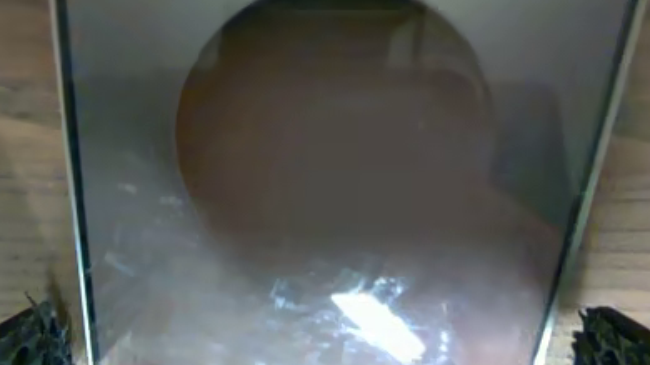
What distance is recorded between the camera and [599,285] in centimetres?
10.2

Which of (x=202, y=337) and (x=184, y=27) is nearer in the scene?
(x=184, y=27)

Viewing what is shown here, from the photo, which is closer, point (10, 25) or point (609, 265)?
point (10, 25)

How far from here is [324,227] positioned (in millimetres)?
89

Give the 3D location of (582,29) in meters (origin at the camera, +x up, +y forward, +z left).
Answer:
(0.023, 0.079, -0.038)

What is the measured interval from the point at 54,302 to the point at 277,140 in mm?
51

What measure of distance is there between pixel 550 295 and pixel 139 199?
0.074 meters

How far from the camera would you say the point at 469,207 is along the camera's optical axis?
9.0 cm

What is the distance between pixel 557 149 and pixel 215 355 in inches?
2.71

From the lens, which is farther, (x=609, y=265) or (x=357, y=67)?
(x=609, y=265)

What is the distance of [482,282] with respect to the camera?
96mm

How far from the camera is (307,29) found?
7.6cm

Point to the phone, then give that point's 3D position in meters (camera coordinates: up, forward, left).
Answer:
[339,100], at (0.012, 0.081, -0.002)

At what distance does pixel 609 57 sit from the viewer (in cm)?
8.2

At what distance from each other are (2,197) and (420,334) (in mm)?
75

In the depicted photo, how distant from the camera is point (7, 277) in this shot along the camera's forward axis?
93 mm

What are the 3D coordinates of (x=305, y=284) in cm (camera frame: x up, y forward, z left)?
(-1.7, 9.4, 0.3)

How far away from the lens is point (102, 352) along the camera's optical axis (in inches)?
3.89
